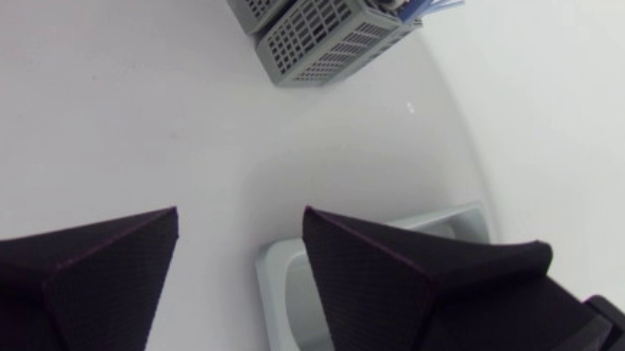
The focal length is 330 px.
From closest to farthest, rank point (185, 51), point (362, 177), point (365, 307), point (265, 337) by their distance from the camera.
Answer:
point (365, 307), point (265, 337), point (185, 51), point (362, 177)

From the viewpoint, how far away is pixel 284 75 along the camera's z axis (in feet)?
0.911

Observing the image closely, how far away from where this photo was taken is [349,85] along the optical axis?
39.5 centimetres

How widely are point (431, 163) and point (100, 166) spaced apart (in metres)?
0.446

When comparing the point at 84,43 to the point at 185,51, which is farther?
the point at 185,51

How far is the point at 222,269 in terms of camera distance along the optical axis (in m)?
0.203

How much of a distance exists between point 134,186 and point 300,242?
11.0 cm

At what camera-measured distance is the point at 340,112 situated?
1.175ft

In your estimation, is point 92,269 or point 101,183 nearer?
point 92,269

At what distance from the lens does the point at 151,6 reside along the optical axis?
23.1 centimetres

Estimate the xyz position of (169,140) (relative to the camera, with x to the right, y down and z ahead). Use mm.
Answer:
(-97, -23, 206)

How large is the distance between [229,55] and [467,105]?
61.6 cm

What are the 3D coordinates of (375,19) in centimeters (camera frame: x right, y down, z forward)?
(5.3, -11.7, 22.9)

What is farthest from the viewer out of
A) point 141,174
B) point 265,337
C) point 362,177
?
point 362,177

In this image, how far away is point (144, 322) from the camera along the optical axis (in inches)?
3.37

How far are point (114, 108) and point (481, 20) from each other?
773 mm

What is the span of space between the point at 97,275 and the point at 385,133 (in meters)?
0.390

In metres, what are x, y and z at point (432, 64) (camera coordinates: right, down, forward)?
(0.300, -0.254, 0.722)

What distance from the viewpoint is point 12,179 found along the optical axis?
12.5cm

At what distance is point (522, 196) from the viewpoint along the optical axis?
617 mm

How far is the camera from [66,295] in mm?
45

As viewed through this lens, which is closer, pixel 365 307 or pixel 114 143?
pixel 365 307

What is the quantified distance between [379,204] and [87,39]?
0.314m
